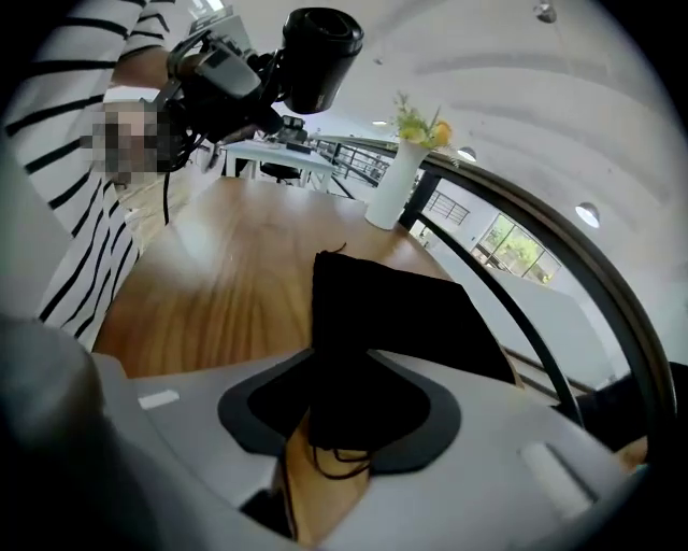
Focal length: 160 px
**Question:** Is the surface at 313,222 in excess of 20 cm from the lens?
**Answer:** Yes.

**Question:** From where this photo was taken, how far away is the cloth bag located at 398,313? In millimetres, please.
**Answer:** Around 191 mm.

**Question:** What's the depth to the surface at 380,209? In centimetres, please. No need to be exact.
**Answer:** Estimated at 44 cm.

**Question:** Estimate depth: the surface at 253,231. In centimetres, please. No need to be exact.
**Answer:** The surface at 253,231 sits about 26 cm away.

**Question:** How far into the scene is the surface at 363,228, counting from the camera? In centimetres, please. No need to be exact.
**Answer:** The camera is 41 cm from the surface at 363,228.

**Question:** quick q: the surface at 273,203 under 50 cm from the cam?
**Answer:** Yes.

